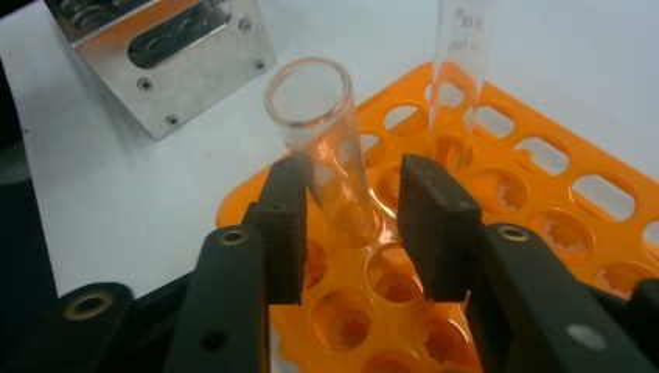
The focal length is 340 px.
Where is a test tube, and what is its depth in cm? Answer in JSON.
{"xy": [465, 16], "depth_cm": 8.5}
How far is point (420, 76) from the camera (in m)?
0.149
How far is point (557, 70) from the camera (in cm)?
20.1
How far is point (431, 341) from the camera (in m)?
0.099
